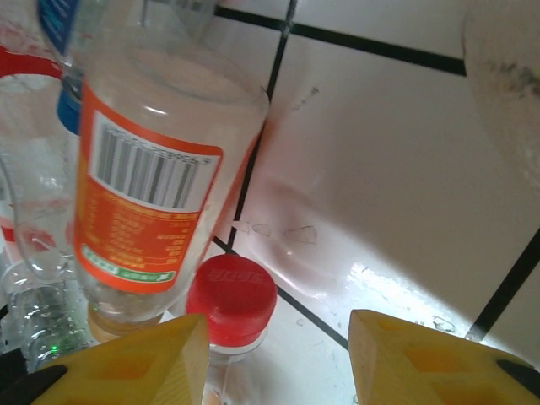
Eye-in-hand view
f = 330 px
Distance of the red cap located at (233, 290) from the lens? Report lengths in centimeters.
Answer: 10.8 cm
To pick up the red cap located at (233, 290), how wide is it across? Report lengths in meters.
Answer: 0.027 m
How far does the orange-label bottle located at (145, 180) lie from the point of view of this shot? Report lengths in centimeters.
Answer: 10.1 cm
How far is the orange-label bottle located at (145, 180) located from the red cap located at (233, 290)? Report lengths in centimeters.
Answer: 4.4 cm
